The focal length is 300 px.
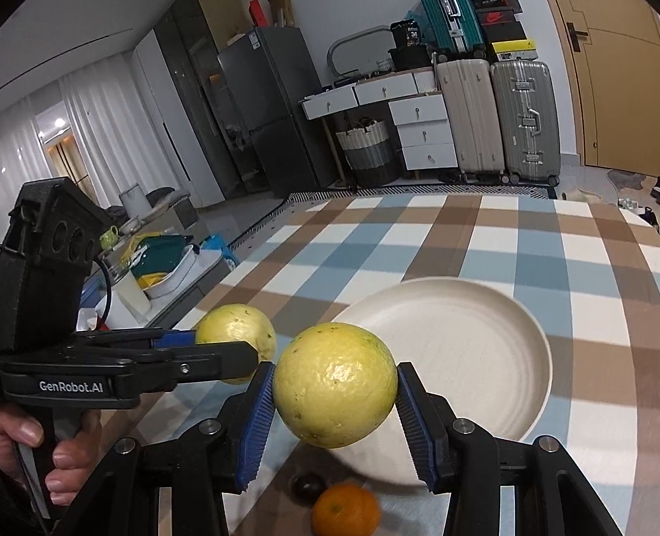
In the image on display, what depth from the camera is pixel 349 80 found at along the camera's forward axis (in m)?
1.68

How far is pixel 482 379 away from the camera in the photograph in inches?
7.75

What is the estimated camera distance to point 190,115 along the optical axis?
254.6cm

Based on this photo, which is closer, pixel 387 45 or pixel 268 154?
pixel 387 45

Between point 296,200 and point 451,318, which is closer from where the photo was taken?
point 451,318

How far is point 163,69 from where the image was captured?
89.86 inches

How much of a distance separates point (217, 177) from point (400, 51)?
223.1 cm

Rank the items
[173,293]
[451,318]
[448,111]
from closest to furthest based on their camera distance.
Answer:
1. [451,318]
2. [173,293]
3. [448,111]

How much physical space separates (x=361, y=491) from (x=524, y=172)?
1.78 metres

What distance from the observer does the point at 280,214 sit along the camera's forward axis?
2.14m

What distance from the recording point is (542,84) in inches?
40.14

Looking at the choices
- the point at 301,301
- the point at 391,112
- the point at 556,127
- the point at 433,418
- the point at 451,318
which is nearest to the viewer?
the point at 433,418

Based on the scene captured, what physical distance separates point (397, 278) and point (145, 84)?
380.7 centimetres

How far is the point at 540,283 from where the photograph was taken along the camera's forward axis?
260mm

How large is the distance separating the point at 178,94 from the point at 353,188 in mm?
2161

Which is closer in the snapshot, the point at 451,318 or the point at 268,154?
the point at 451,318

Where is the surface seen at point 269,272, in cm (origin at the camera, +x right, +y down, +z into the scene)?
(-9.4, 0.6, 46.0)

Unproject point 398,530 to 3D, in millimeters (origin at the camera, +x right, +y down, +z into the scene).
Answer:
(42, 160, 127)

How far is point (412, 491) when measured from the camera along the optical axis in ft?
0.48

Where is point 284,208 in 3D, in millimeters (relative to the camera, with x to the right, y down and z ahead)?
(-345, -448, 2211)

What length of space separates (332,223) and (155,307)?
55.1 cm

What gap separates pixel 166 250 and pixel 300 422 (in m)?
0.88

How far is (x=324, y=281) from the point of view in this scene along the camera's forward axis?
1.275 feet
